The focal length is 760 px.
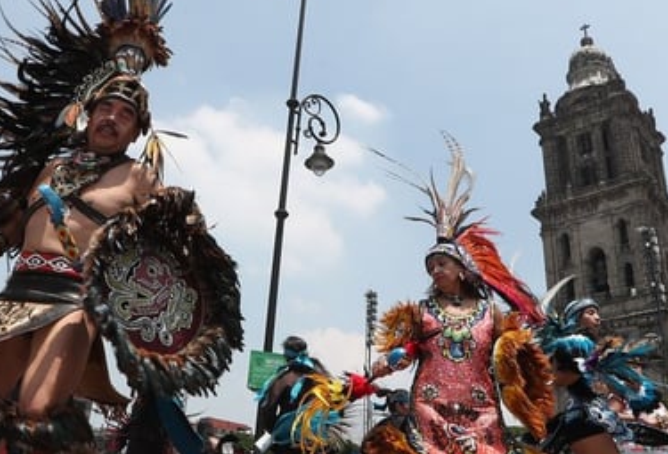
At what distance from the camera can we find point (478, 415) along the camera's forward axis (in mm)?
4530

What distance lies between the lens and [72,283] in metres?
3.50

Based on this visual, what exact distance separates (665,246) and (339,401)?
46.7 m

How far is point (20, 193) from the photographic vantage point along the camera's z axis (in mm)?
4318

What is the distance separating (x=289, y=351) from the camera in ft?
26.6

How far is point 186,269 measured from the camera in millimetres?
3699

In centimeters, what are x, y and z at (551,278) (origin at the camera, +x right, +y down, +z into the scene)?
(1392, 329, 4729)

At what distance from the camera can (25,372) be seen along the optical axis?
11.3 feet

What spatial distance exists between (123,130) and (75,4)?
1033 mm

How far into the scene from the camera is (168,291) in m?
3.60

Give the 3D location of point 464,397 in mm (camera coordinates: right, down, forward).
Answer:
(798, 1030, 4575)

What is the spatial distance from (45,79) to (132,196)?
3.88 feet

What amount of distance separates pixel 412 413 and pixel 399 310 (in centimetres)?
72

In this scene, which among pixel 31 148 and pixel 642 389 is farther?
pixel 642 389

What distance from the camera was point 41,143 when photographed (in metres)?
4.40

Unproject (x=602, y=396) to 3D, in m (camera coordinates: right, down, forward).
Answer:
(2.10, 1.31, 5.75)

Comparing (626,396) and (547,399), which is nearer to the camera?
(547,399)

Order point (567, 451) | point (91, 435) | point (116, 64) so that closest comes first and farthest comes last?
1. point (91, 435)
2. point (116, 64)
3. point (567, 451)

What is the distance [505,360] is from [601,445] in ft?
3.46

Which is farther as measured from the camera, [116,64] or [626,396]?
[626,396]

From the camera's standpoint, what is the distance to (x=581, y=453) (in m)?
5.05

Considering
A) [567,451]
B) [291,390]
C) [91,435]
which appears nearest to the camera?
[91,435]

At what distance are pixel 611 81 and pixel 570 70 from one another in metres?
4.87
